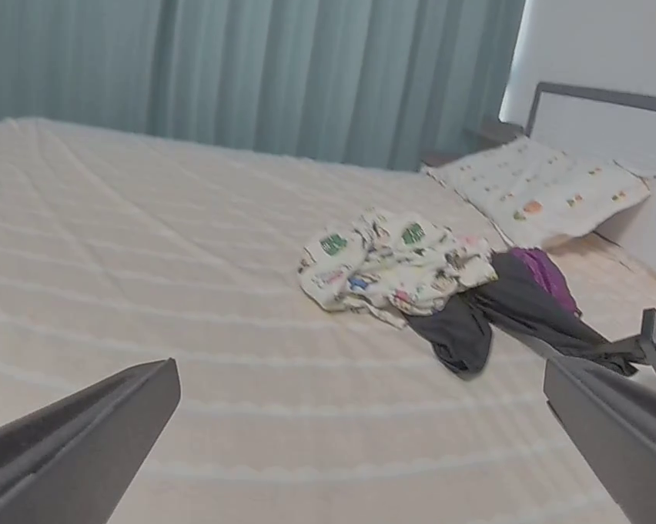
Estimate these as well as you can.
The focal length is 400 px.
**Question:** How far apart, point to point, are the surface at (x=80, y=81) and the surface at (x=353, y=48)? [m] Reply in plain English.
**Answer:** About 1.26 metres apart.

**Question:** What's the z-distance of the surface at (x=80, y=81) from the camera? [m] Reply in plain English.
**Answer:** Roughly 1.54 metres from the viewpoint.

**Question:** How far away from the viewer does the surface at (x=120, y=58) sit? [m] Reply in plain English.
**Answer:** About 1.49 metres from the camera.

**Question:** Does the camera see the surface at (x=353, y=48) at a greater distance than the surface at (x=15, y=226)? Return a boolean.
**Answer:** true

